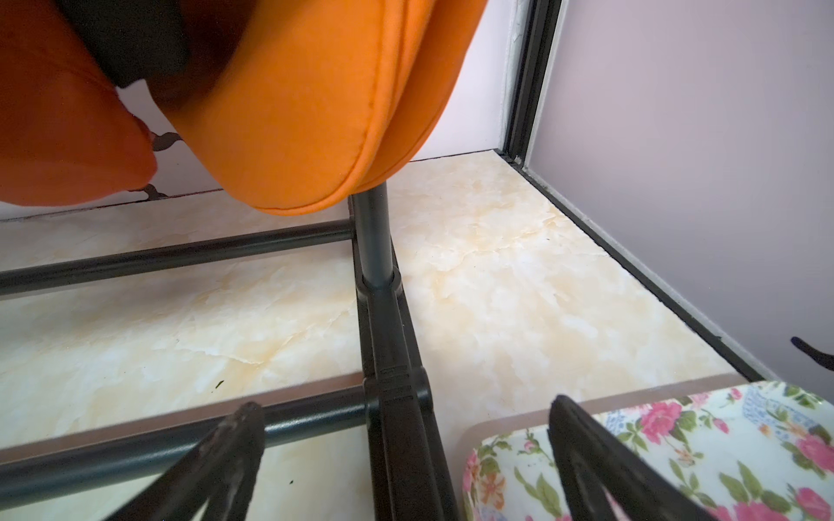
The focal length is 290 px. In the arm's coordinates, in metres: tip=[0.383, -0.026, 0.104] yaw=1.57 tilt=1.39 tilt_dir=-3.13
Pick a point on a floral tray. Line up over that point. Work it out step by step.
Floral tray: at (739, 443)
Spot straight below the gripper: (424, 486)
Error right in the picture ≈ 0.180 m
Error up in the picture ≈ 0.028 m
Picture right, in the arm's axes = (cos(yaw), sin(yaw)) = (cos(1.57), sin(1.57)) = (0.001, 1.000)
Picture up, in the arm's axes = (-sin(yaw), cos(yaw)) = (-1.000, 0.001)
Move = error right · picture right + error up · picture up = 0.180 · (0.001, 1.000) + 0.028 · (-1.000, 0.001) = (-0.028, 0.180) m
Target = tip + move = (0.383, -0.026) + (-0.028, 0.180) = (0.355, 0.154) m
Distance to move = √((-0.028)² + 0.180²) = 0.182 m
Lined up before the move (within 0.02 m)? 0.182 ≥ 0.02, so no
